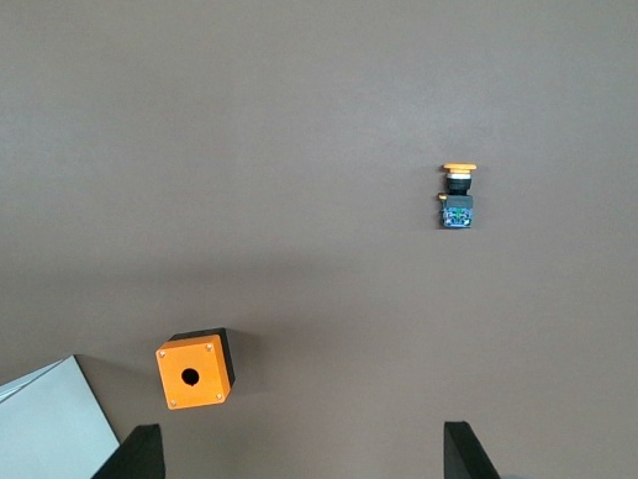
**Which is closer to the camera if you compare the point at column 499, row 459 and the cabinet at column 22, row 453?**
cabinet at column 22, row 453

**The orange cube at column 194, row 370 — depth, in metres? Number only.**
0.585

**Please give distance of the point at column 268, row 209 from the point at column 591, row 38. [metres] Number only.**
0.441

